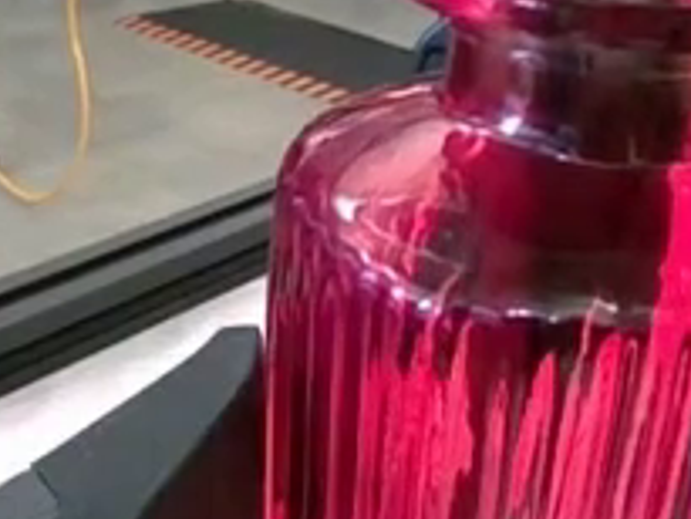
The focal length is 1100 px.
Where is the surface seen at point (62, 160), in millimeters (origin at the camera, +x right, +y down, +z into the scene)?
(-624, -223, 2434)

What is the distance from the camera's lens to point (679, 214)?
8.6 centimetres

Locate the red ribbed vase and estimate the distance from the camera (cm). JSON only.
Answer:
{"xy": [561, 382], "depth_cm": 8.3}

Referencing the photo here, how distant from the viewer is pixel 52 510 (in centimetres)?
7.1

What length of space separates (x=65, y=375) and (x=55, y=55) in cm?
295.0

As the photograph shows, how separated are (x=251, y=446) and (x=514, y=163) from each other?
34 millimetres

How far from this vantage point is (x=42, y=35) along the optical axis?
125.81 inches

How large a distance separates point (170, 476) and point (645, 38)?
0.153 feet

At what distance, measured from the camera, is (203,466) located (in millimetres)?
83

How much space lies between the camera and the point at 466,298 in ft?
0.273

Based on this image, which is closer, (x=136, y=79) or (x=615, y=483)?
(x=615, y=483)

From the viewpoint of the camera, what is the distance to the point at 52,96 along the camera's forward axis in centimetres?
276.5

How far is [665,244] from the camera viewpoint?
86 millimetres

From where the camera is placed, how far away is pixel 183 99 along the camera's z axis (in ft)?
9.204

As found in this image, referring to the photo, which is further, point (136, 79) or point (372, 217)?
point (136, 79)

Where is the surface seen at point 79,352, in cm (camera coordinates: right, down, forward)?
(-6.4, 2.2, 26.8)
